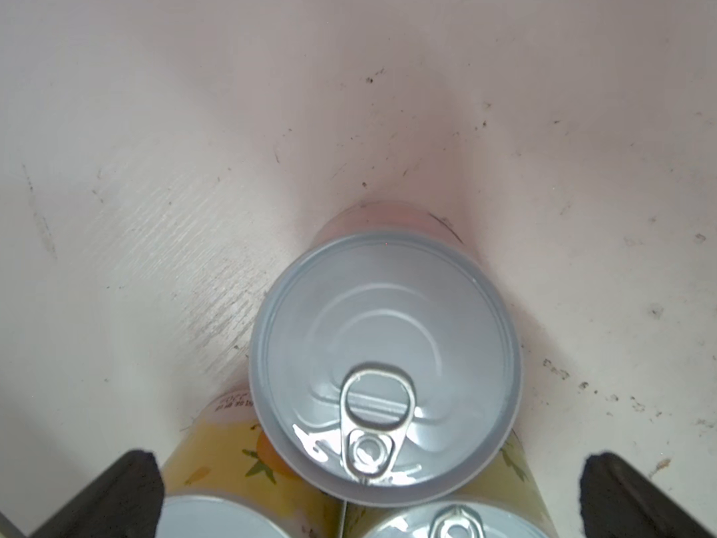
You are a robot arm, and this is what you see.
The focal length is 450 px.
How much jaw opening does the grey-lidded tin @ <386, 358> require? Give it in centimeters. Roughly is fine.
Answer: 7 centimetres
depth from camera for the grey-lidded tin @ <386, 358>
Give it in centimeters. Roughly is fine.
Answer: 12 centimetres
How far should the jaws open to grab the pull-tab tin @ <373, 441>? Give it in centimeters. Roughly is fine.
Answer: 2 centimetres
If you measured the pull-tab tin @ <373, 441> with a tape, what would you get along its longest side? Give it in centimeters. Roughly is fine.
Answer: 3 centimetres
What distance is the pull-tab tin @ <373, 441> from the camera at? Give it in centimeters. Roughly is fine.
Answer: 13 centimetres
